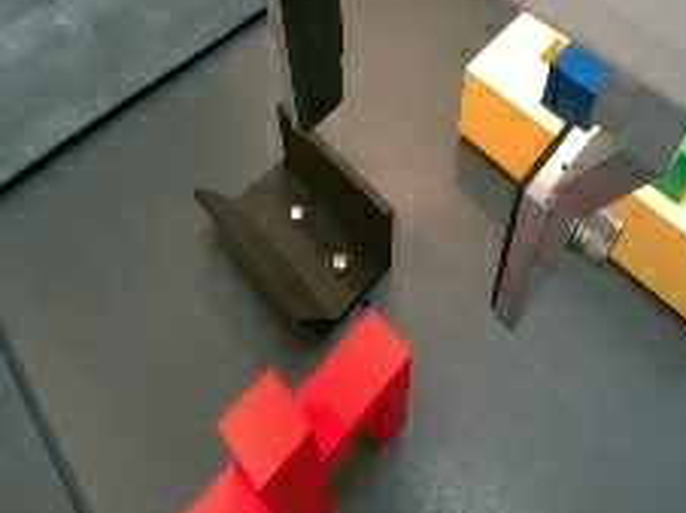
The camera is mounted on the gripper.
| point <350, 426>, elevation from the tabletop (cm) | 6.6 |
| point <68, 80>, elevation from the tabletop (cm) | 3.1 |
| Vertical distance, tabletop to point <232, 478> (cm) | 6.7 |
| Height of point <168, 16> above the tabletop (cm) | 3.1 |
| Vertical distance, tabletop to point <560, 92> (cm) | 6.6 |
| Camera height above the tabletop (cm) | 29.2 |
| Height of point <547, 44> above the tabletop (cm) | 5.4 |
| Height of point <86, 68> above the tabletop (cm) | 3.1 |
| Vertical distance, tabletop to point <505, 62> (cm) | 5.4 |
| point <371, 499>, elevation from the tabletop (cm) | 0.0 |
